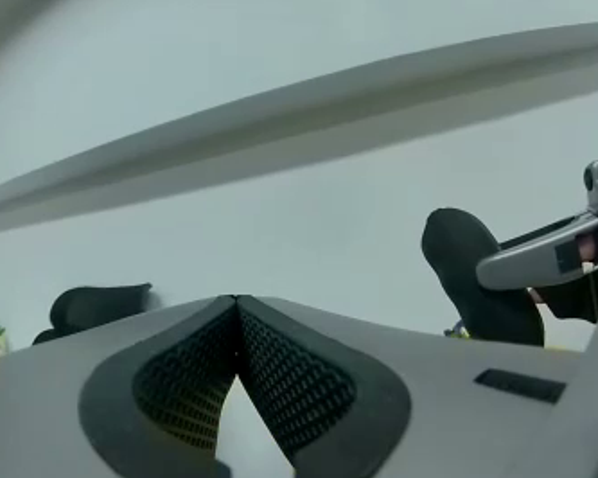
Range to the spot at pixel (185, 130)?
26.2 inches
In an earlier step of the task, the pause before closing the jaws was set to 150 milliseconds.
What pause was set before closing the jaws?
The pause was set to 150 milliseconds.
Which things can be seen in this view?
Gripper jaws, dark rounded objects, pale surface
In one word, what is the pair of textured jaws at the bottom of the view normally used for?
Grasping
camera to the spot at pixel (105, 290) distance pls
27.6 inches
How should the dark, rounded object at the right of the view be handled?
It should be held gently but securely so that it does not slip or become damaged.
Tell me the distance from the viewpoint to the point at (478, 275).
8.0 inches
Taking depth into account, what's the distance between the spot at pixel (363, 193) and the point at (478, 275)?
20.3 inches
